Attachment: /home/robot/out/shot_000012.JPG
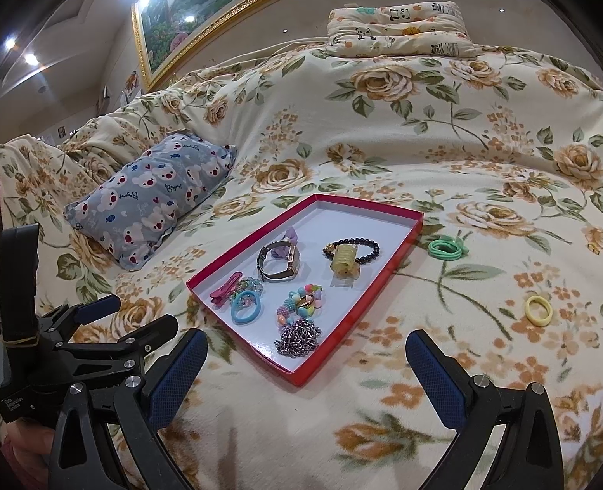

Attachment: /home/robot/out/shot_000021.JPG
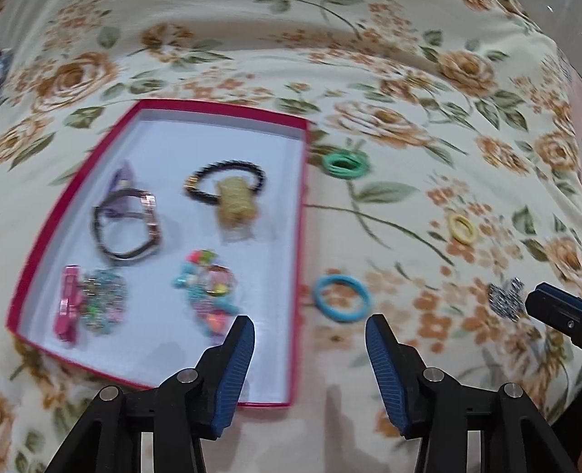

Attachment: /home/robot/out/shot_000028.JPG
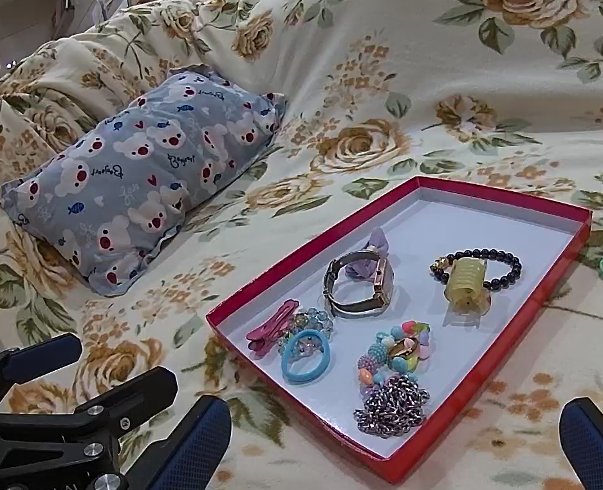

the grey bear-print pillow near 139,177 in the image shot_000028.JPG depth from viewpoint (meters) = 0.646
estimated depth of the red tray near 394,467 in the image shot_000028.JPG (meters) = 0.166
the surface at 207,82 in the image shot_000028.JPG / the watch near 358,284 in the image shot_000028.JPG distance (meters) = 0.685
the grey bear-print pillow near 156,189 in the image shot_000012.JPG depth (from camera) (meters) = 0.582
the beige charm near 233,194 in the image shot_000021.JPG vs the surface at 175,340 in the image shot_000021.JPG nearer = surface at 175,340 in the image shot_000021.JPG
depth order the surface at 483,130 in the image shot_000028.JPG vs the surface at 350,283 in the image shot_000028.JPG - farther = surface at 483,130 in the image shot_000028.JPG
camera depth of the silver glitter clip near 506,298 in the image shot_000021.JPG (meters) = 0.214
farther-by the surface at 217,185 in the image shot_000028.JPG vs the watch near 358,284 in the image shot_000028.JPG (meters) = 0.448
